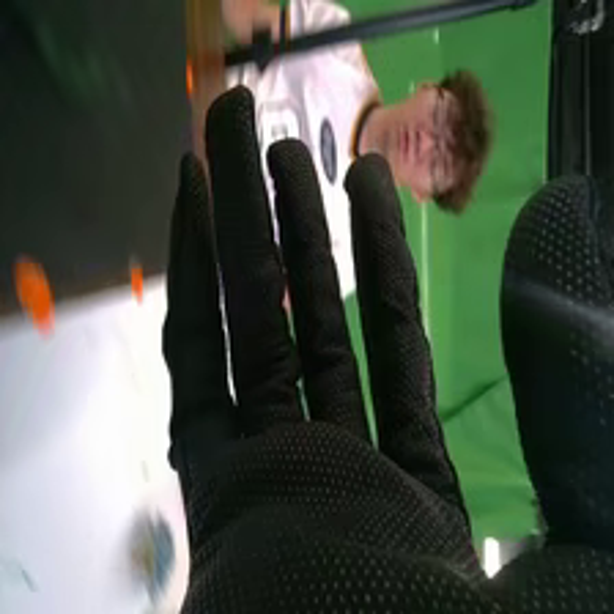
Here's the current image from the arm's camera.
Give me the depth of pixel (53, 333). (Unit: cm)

18.5

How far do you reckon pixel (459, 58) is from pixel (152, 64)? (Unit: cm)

153.6

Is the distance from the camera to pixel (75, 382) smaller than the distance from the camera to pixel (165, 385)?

Yep

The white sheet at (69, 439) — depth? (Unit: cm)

19.4

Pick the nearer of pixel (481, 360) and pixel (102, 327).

pixel (102, 327)

